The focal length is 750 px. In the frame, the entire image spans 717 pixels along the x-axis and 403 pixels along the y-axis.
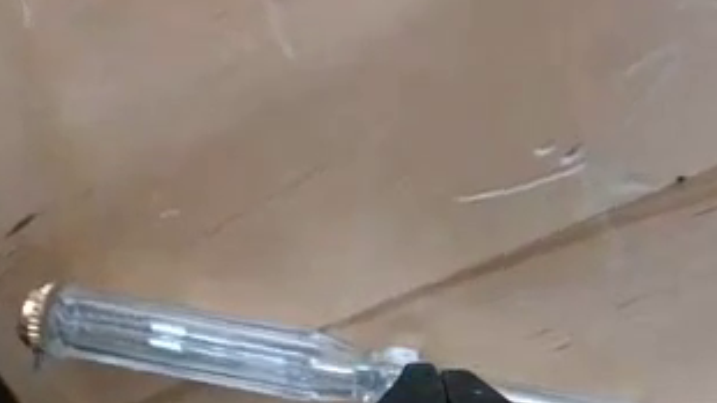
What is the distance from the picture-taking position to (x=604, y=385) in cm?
13.5

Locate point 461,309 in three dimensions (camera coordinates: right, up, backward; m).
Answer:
(0.019, -0.020, -0.136)

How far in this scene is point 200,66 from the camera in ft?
0.431

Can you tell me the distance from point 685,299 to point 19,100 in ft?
0.409

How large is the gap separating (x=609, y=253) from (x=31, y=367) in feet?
0.399

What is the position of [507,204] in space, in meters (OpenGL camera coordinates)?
(0.025, -0.001, -0.128)

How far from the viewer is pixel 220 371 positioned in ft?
0.469

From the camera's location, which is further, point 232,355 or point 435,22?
point 232,355

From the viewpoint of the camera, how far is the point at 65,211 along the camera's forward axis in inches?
5.75

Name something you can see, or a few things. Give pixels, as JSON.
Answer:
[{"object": "clear-handled screwdriver", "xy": [223, 346]}]

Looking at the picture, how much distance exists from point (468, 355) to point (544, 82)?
5.2 cm

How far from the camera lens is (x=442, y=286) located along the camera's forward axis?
136 mm

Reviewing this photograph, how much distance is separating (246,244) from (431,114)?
43 mm

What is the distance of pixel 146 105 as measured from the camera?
0.444ft

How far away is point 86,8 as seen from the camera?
0.132 meters

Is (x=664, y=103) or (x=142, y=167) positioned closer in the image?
(x=664, y=103)

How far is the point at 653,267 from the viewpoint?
0.416 ft
